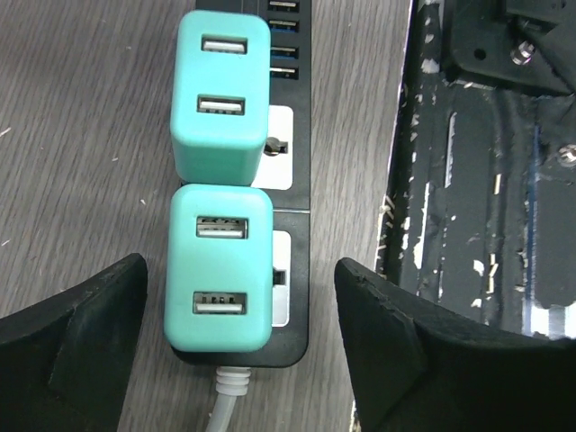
Looking from the white power strip at column 274, row 170 in the image, is the black power strip at column 287, row 355 up or down?

down

To land on the teal plug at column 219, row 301, should the white power strip at column 274, row 170 move up or down on screen?

down

Looking at this shot, is the white power strip at column 274, row 170 on the right side of the fingertips? True or false?

true

would the white power strip at column 274, row 170 travel farther from the camera or closer to it on its way to the teal plug?

closer

